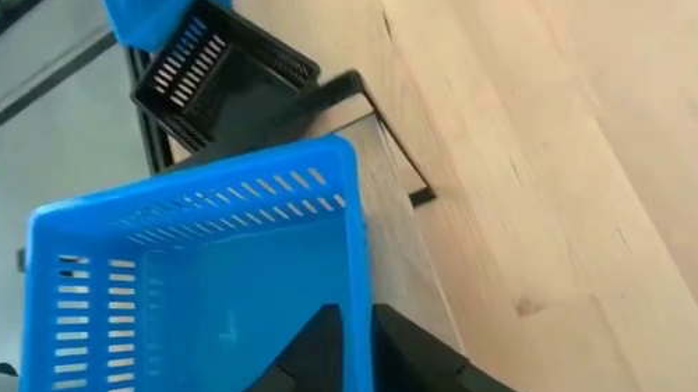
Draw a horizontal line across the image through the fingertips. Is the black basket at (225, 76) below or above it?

above

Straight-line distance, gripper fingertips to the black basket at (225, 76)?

378 mm

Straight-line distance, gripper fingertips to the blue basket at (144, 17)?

448 mm

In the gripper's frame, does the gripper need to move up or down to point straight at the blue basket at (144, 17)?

up

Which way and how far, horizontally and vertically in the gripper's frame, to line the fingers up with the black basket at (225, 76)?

100 mm to the left, 56 mm up

